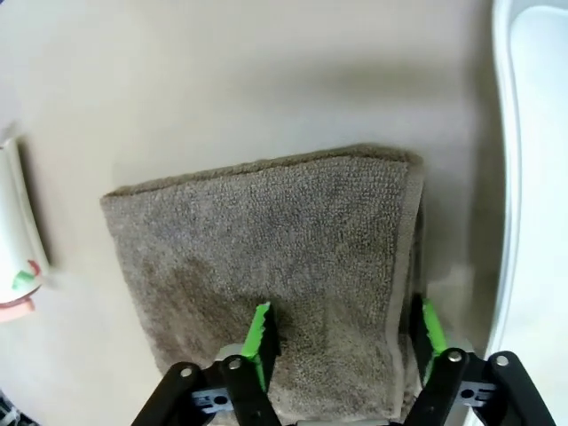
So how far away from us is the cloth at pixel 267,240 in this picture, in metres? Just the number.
0.137
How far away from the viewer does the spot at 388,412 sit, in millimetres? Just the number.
147
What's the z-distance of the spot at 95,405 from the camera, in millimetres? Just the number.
259
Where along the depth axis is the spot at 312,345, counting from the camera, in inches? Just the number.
5.8
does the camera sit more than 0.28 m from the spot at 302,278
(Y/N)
N
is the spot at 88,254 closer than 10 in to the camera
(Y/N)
Y
